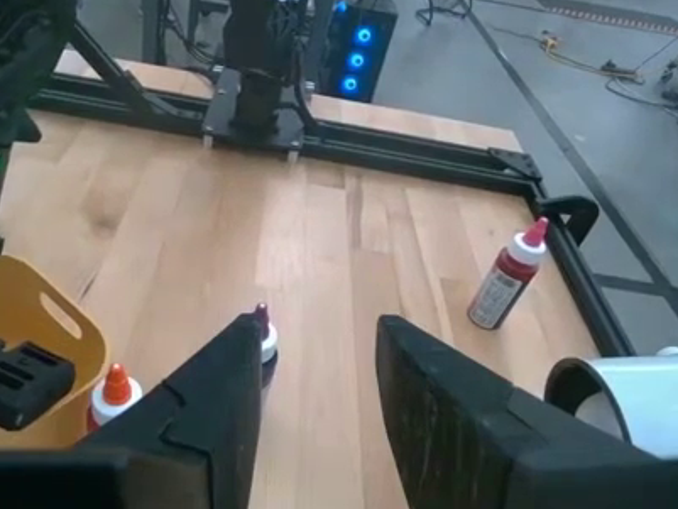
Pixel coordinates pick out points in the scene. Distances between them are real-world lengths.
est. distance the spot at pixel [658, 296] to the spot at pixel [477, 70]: 205.1 cm.
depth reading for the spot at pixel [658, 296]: 221.1 cm.
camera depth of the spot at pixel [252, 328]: 9.7 cm.
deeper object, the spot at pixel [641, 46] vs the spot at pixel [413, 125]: The spot at pixel [641, 46].
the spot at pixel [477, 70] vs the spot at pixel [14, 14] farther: The spot at pixel [477, 70].
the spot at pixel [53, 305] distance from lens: 37.0 cm.
